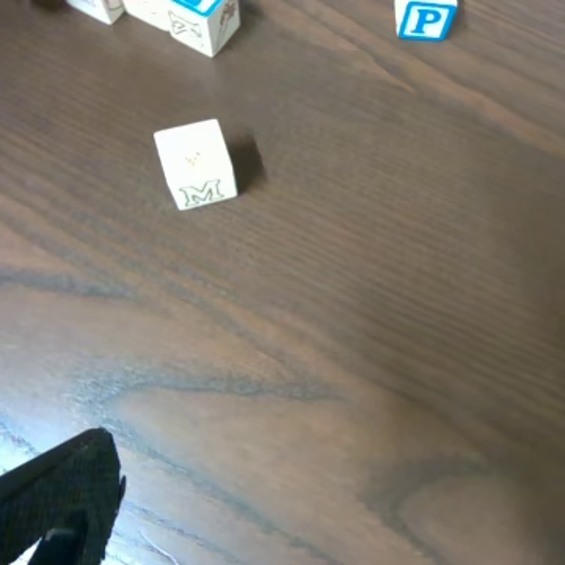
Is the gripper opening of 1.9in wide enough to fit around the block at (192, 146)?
Yes.

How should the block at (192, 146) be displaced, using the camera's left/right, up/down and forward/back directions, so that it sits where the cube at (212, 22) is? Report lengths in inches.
Right by 0.0in; up by 2.9in; forward by 1.2in.

